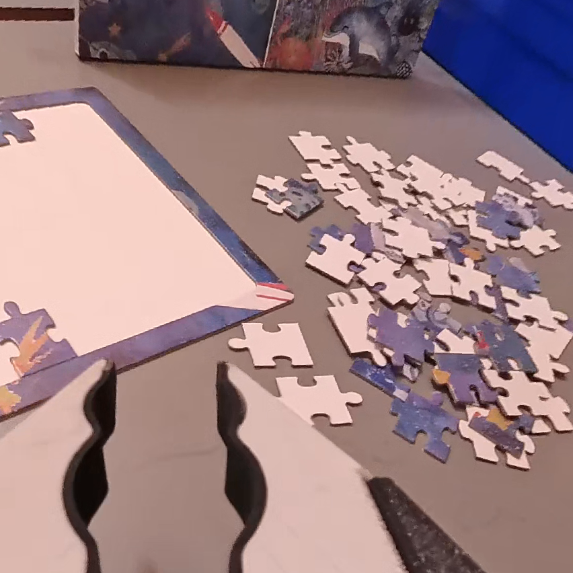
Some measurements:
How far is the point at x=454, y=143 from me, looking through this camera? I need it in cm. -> Roughly 51.1 centimeters.
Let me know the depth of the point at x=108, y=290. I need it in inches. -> The point at x=108, y=290 sits about 10.3 inches away.
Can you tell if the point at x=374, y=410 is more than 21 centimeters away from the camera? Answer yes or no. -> Yes.
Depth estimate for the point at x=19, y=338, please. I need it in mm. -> Approximately 222 millimeters.
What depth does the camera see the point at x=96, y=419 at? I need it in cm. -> The depth is 10.8 centimeters.
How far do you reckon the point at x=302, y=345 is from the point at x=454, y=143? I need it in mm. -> roughly 292 millimeters
